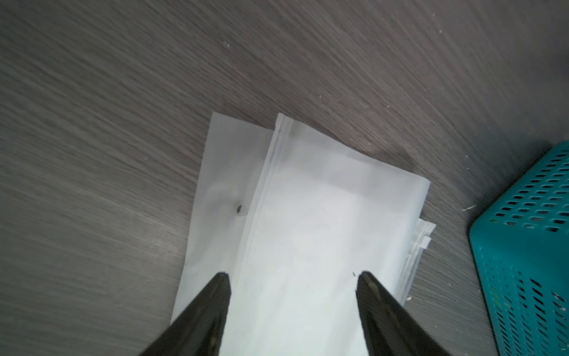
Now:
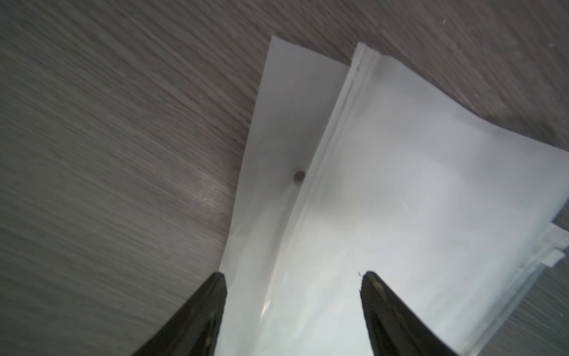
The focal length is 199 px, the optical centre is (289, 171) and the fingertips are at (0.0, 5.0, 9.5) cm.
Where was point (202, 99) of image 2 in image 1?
[147, 160]
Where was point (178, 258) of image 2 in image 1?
[127, 300]
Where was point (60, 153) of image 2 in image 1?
[7, 220]
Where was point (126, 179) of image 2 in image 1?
[75, 235]
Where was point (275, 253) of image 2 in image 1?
[232, 272]
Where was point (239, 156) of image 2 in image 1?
[185, 201]
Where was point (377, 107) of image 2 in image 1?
[295, 155]
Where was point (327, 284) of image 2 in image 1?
[276, 291]
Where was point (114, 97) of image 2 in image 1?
[66, 167]
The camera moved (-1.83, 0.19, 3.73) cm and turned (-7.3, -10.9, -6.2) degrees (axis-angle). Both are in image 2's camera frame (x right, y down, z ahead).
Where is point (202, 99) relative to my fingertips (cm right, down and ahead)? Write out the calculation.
In image 1: (147, 160)
Lens distortion: small, but non-square pixels can throw off triangulation
Estimated depth ≈ 9.3 cm
Right of the camera ≈ -4.1 cm
Down from the camera ≈ -3.1 cm
Offset = (right, down, depth) − fingertips = (-4.1, -3.1, 9.3) − (0.0, 5.0, 9.5) = (-4.1, -8.1, -0.2) cm
If I closed now, would that point be between the fingertips? no
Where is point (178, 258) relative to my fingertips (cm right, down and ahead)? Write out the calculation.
In image 1: (127, 300)
Lens distortion: small, but non-square pixels can throw off triangulation
Estimated depth ≈ 11.3 cm
Right of the camera ≈ -6.4 cm
Down from the camera ≈ 4.7 cm
Offset = (right, down, depth) − fingertips = (-6.4, 4.7, 11.3) − (0.0, 5.0, 9.5) = (-6.4, -0.3, 1.8) cm
If I closed now, would that point be between the fingertips? no
